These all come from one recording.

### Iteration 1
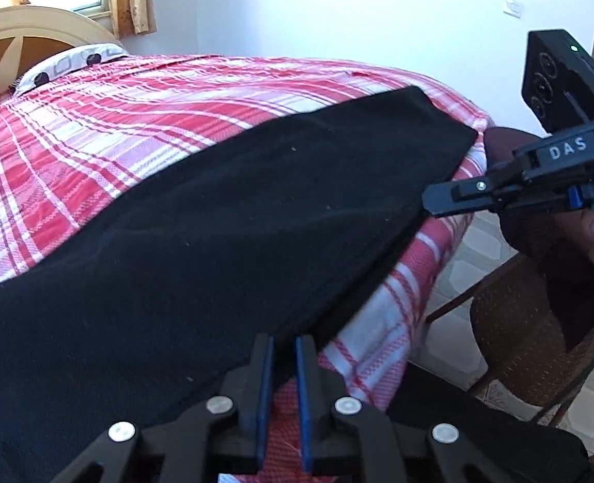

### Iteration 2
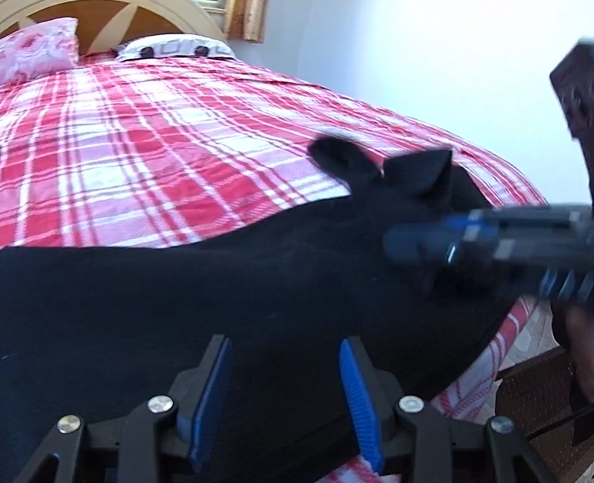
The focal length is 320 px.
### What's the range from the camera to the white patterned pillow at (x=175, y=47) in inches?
47.7 in from the camera.

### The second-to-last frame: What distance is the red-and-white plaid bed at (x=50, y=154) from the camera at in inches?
Its depth is about 11.8 in.

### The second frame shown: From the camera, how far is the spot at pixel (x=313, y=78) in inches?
About 83.8 in from the camera.

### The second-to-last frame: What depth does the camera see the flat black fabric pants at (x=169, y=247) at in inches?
Its depth is about 6.2 in.

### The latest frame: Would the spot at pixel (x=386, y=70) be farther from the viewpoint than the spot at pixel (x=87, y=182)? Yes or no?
yes

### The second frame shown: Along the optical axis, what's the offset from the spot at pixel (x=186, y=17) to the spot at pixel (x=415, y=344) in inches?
Estimated -49.3 in.

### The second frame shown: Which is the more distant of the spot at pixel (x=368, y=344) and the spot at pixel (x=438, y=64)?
That would be the spot at pixel (x=438, y=64).

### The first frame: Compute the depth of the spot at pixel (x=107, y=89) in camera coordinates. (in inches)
The spot at pixel (x=107, y=89) sits about 23.1 in away.

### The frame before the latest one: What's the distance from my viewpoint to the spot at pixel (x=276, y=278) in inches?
The spot at pixel (x=276, y=278) sits about 6.0 in away.

